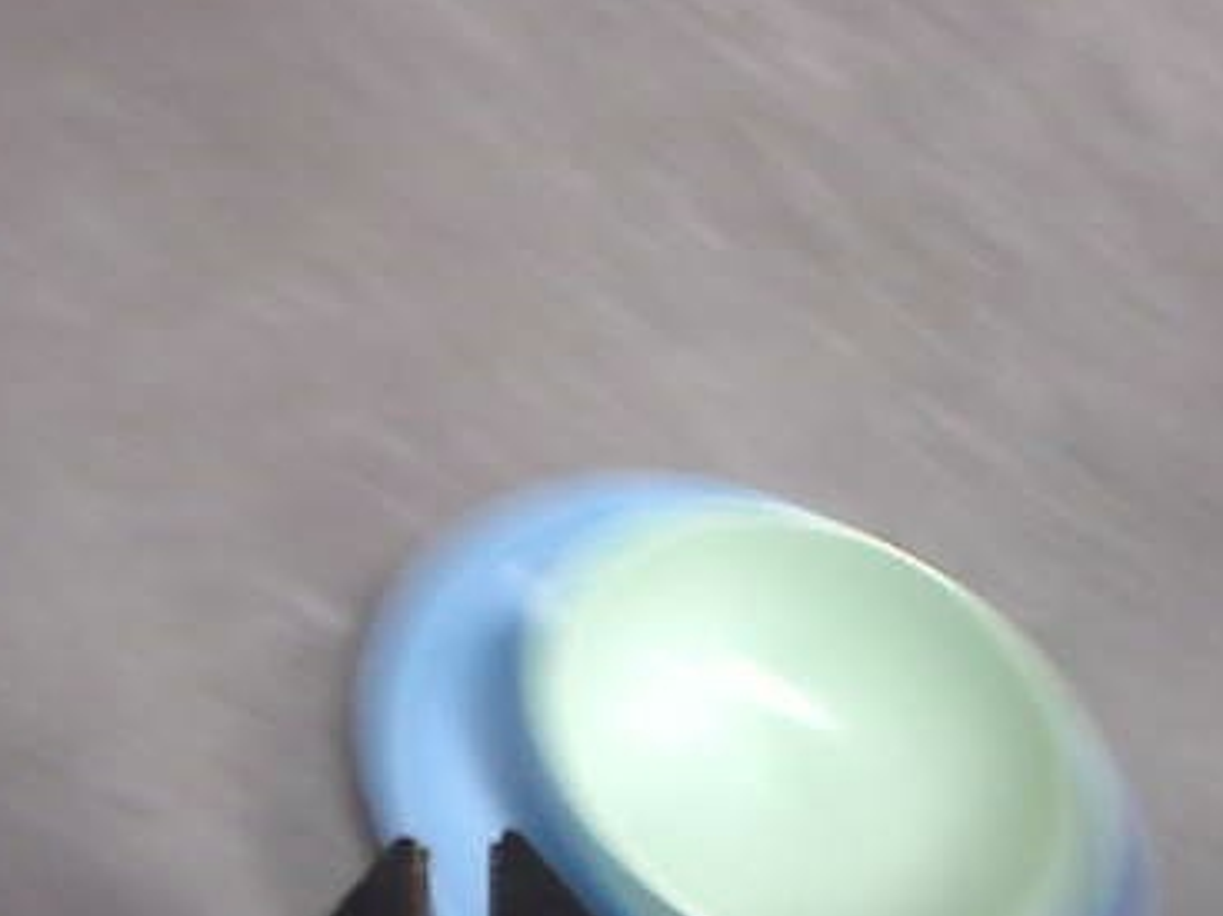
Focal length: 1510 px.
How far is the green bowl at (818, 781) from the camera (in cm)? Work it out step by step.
True size ≈ 14.1 cm
Opposite edges: (541, 751), (1074, 751)
Size in the image = 1074 − 541 = 533 px
Depth = focal length × true size ÷ size in the image = 1510 × 14.1 ÷ 533 = 39.9 cm
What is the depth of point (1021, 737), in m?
0.407
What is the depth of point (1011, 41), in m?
0.773
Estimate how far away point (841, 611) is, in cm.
43.4
